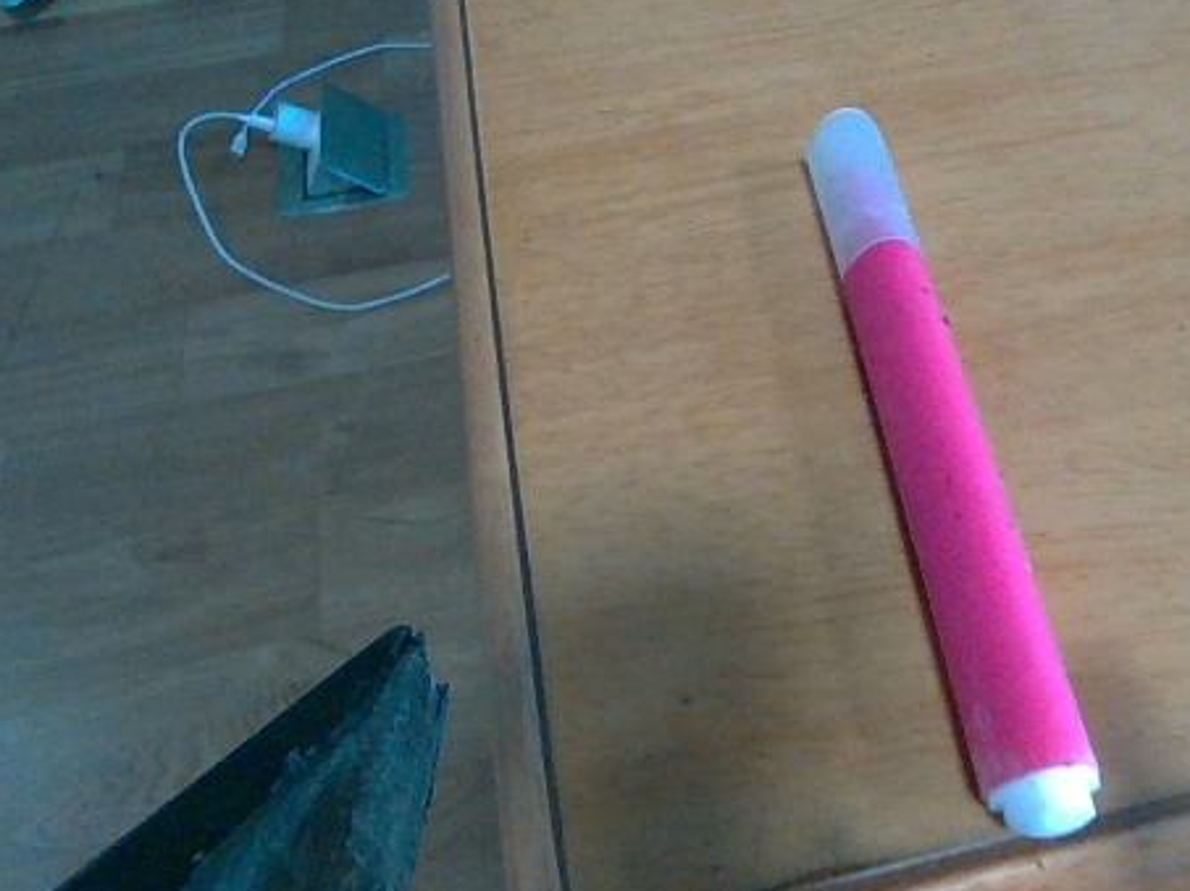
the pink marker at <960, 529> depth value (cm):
15.0
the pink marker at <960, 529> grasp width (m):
0.016
